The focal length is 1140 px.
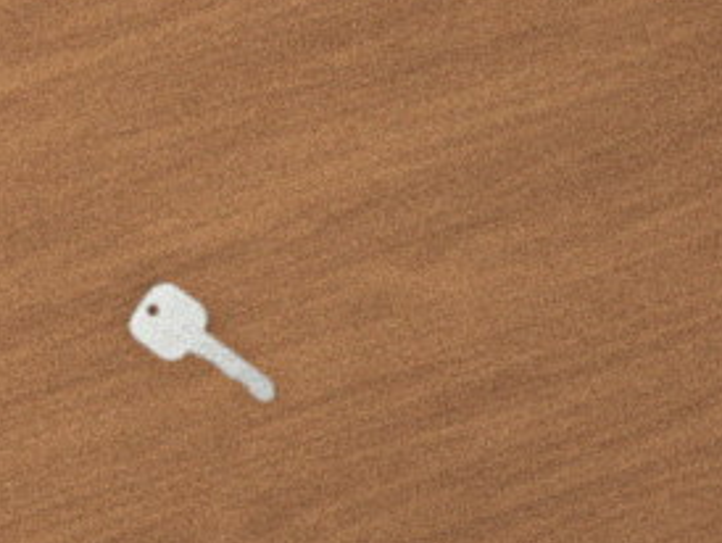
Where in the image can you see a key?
[188, 333]

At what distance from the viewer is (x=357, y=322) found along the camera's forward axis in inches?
14.22

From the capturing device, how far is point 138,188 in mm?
345

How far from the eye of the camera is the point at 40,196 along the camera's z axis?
0.341m

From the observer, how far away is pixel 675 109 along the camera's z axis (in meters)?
0.372

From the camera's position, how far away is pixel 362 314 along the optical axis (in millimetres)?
361

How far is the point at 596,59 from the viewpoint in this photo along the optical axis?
14.42 inches

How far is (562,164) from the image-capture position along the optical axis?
36.7cm

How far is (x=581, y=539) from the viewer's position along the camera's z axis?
1.247ft
